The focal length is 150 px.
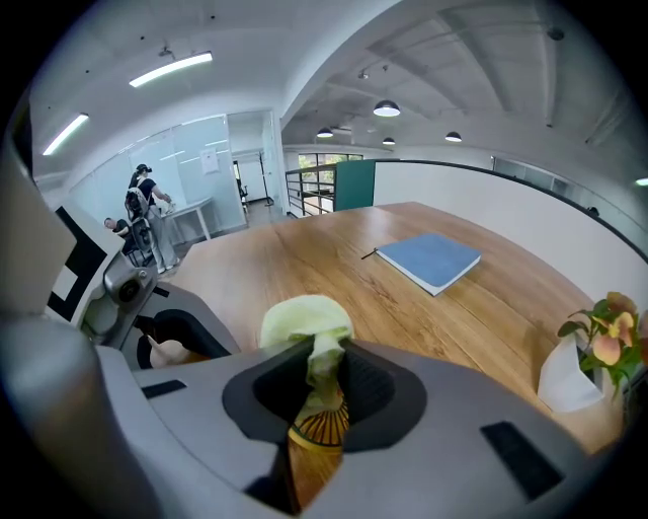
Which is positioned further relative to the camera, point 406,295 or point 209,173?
point 209,173

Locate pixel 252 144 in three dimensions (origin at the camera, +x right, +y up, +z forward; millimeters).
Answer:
(-2168, 3439, 3539)

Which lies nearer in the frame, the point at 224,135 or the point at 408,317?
the point at 408,317

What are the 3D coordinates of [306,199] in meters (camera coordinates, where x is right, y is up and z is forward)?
(-0.471, 1.430, 3.281)

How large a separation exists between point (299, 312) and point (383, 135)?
269.08 inches

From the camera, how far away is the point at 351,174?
1.208 meters

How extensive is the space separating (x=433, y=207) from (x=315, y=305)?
83.7cm

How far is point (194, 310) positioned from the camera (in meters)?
0.109

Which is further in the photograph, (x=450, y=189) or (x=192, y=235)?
(x=192, y=235)

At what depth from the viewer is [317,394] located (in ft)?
0.310

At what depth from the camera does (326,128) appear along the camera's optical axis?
162.00 inches

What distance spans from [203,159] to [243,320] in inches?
154.59

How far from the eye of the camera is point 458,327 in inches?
5.99

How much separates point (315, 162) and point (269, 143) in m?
2.043

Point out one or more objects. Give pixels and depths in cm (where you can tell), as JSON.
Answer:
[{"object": "yellow grille", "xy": [319, 427]}, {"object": "pale yellow-green cloth", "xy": [307, 329], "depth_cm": 10.0}]

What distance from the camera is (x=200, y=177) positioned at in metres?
2.419

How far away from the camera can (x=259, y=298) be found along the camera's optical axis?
0.213m

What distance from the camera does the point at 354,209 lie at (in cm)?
58.9
